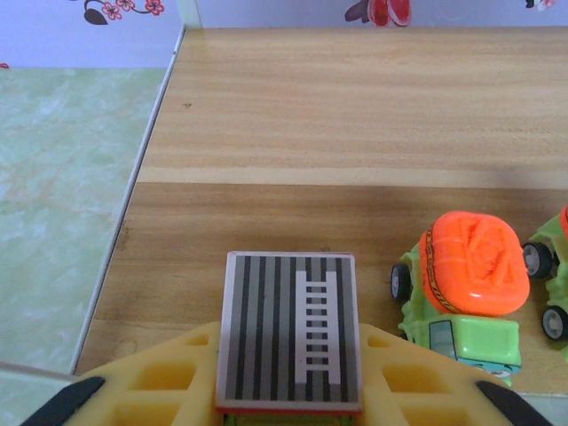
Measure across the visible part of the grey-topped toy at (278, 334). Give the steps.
Actual span ≈ 2.6 cm
Endpoints: (220, 333), (359, 337)
Apparent span = √((359 - 220)² + (337 - 333)²) = 139 px
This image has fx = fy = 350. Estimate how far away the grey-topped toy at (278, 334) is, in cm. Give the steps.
Depth = focal length · actual span / apparent span = 350 · 2.6 / 139 = 6.5 cm
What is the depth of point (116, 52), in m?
0.432
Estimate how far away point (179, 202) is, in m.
0.148
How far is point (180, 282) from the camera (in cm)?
13.0
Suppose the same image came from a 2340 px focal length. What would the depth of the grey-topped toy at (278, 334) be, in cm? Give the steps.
Depth = focal length · actual span / apparent span = 2340 · 2.6 / 139 = 43.8 cm
